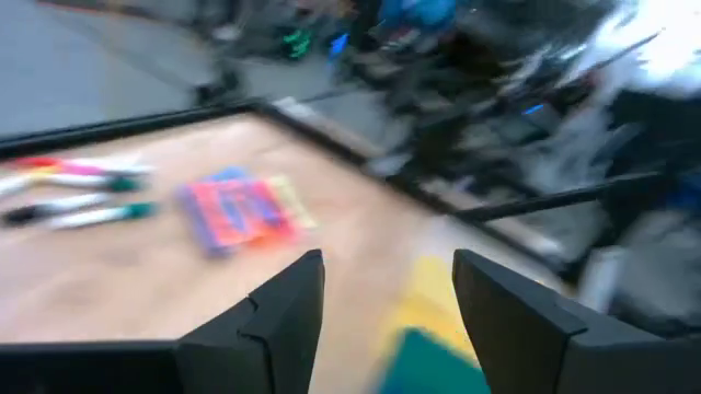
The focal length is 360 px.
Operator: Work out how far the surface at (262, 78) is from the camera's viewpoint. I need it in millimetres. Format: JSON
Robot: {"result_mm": 3640}
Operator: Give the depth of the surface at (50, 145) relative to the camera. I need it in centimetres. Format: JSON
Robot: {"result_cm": 41.1}
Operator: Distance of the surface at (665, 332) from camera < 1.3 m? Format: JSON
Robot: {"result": true}
